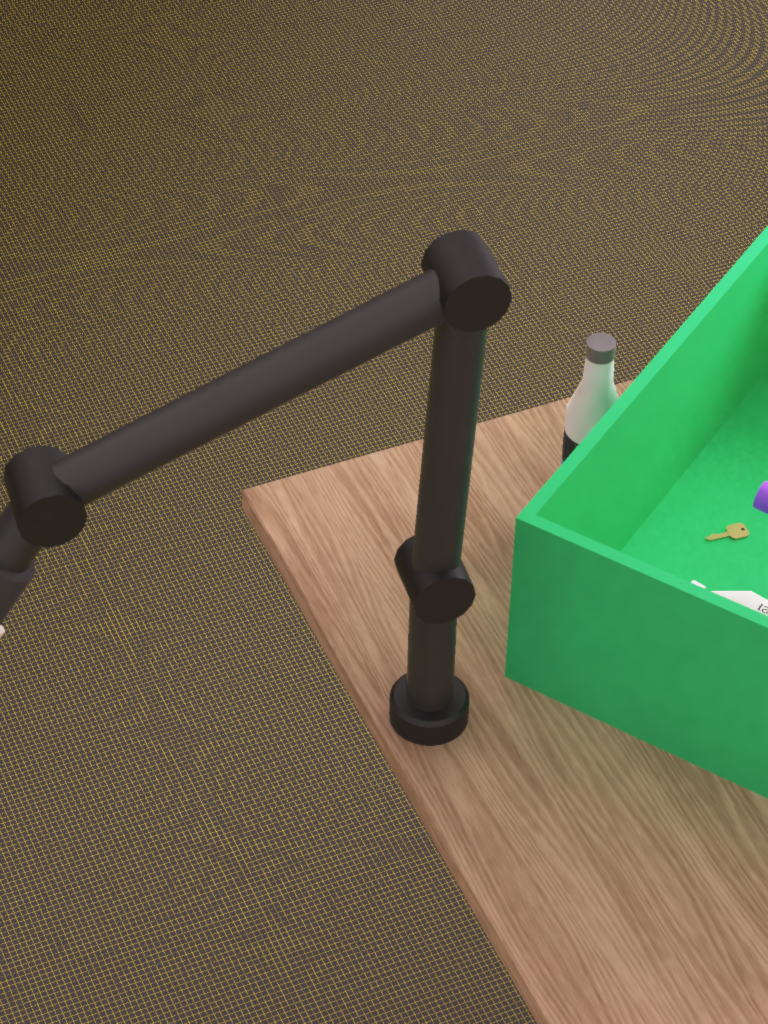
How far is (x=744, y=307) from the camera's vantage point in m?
2.79

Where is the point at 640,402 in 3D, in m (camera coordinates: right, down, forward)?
(0.256, -0.109, 2.613)

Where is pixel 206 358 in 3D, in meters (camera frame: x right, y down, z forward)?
(-0.289, -0.250, 4.272)

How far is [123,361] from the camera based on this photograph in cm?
426.3

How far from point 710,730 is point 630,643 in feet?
0.38

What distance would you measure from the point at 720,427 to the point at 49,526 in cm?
94.7

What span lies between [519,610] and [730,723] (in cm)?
23.2

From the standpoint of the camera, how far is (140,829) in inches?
140.13

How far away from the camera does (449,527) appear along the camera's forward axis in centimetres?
236.8

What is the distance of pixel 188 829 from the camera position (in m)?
3.56

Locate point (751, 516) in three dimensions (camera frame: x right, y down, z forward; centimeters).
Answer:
(39.1, 0.5, 278.8)

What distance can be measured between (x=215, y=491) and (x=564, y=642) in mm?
1577

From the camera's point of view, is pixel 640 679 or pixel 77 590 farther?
pixel 77 590

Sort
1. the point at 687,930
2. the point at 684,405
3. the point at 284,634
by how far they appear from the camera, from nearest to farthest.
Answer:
the point at 687,930
the point at 684,405
the point at 284,634

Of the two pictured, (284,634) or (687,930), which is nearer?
(687,930)

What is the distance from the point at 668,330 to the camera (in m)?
4.34

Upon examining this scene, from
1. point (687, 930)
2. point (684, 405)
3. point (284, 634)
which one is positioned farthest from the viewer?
point (284, 634)

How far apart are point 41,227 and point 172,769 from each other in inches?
49.44

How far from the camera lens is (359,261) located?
175.66 inches

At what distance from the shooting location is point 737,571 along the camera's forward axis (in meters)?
2.73

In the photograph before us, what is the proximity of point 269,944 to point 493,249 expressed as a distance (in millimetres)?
1511

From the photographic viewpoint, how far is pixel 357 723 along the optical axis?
3.70 m

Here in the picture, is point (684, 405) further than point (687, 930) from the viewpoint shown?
Yes
